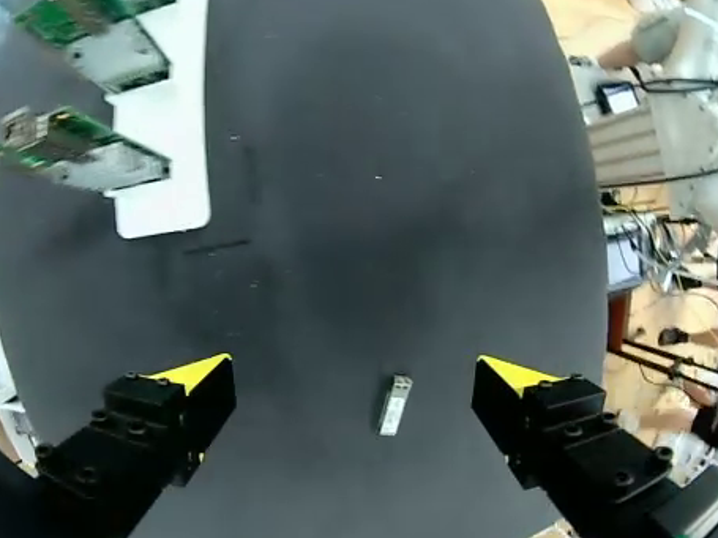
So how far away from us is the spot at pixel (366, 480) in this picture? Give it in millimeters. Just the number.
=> 260
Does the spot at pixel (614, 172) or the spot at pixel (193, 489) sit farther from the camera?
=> spot at pixel (614, 172)
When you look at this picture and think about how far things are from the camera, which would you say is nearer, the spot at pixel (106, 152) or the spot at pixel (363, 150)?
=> spot at pixel (106, 152)
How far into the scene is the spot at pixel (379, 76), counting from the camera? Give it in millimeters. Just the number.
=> 231
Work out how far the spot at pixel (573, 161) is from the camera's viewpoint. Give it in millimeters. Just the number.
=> 263
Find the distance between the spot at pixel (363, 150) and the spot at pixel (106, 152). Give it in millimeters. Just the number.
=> 175
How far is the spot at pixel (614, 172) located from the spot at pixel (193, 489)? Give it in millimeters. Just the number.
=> 868
